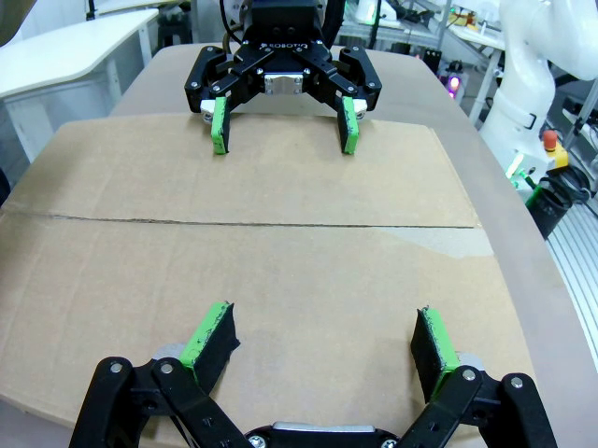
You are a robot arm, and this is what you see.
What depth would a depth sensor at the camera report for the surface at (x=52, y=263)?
168 mm
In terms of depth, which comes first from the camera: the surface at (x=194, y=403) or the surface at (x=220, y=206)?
the surface at (x=194, y=403)
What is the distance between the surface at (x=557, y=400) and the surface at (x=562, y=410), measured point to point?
11 mm
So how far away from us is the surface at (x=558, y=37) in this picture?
361 mm
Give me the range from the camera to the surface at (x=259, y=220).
195 mm
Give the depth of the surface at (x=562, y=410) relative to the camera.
209 mm
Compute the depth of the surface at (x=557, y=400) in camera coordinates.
216 mm
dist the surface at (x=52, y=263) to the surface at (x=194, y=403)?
152 mm
